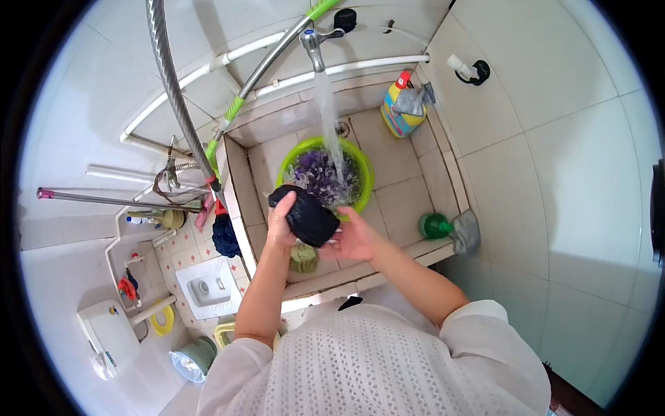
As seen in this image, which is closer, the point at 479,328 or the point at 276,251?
the point at 479,328

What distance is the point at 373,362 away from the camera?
0.205m

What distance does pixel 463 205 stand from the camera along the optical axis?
56.6 centimetres

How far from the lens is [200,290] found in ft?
4.211

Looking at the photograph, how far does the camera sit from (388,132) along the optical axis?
0.737 m

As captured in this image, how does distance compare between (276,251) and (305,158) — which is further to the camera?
(305,158)

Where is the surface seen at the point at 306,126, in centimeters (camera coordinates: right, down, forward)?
(-13.1, -30.5, 69.6)

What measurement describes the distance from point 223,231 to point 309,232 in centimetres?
66.5

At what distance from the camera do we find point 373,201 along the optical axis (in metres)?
0.742

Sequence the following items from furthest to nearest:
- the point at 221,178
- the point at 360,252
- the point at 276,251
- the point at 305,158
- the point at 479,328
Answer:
the point at 305,158 > the point at 221,178 > the point at 360,252 > the point at 276,251 > the point at 479,328

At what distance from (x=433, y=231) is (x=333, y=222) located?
1.327ft

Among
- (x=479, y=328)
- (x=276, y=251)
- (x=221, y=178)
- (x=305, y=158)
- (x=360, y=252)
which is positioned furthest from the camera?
(x=305, y=158)

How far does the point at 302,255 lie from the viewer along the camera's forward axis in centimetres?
69.5

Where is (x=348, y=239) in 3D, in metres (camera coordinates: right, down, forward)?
(0.009, 0.051, 0.431)

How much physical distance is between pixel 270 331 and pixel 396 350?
0.236m

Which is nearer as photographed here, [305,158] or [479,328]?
[479,328]

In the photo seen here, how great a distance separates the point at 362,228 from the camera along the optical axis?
0.407 metres

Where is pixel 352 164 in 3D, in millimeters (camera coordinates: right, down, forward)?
(27, -144, 619)

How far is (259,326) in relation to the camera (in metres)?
0.322

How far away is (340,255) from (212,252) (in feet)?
3.590

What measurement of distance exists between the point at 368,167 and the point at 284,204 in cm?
35.8

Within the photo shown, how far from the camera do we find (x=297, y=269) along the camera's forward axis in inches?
27.64

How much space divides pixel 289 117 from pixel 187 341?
1771mm
